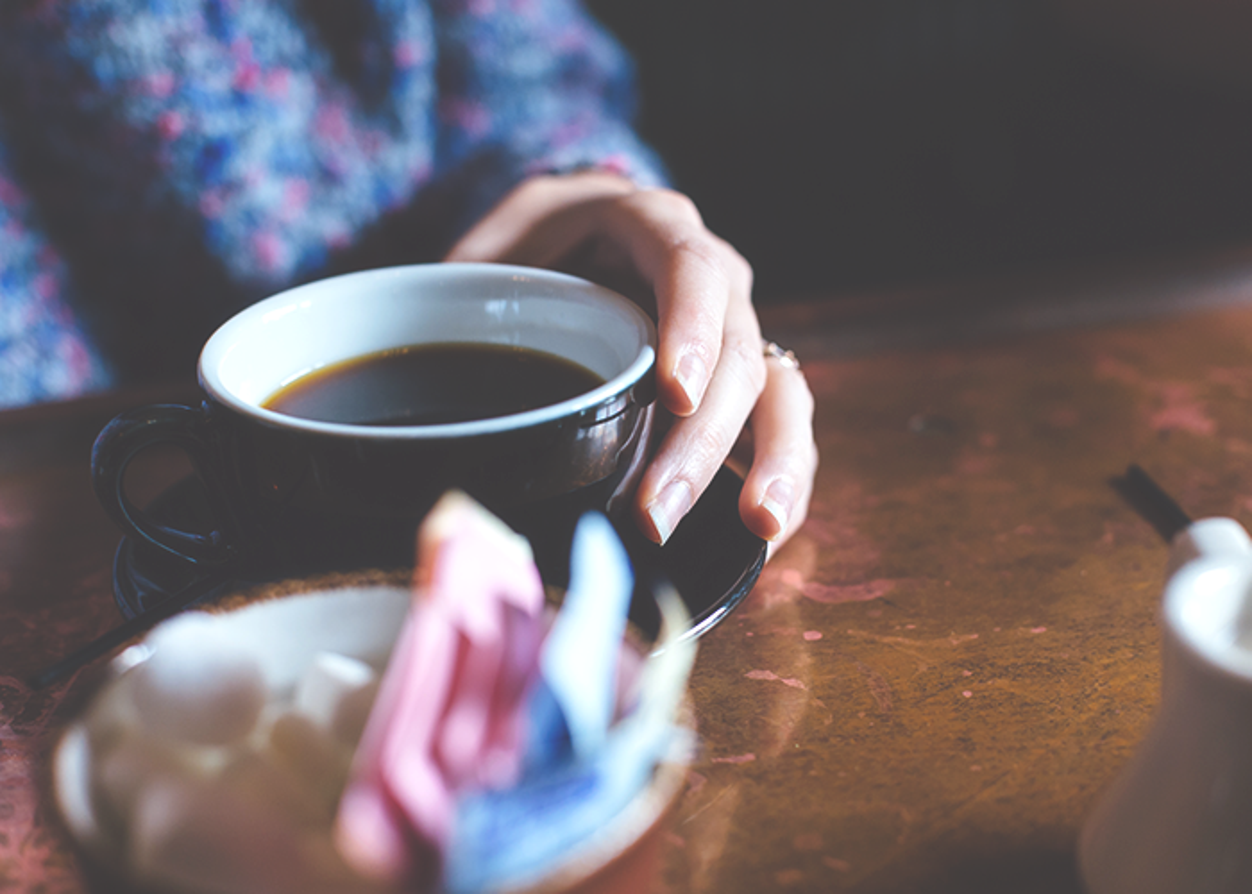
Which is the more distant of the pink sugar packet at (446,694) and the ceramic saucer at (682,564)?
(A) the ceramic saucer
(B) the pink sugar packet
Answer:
(A) the ceramic saucer
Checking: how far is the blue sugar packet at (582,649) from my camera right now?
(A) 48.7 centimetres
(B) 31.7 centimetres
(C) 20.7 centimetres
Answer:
(C) 20.7 centimetres
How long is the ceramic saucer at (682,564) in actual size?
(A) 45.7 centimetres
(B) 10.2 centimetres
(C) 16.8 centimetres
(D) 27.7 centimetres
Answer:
(C) 16.8 centimetres
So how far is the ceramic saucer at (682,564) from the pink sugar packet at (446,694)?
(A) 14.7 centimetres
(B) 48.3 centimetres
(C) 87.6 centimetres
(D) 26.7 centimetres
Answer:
(A) 14.7 centimetres
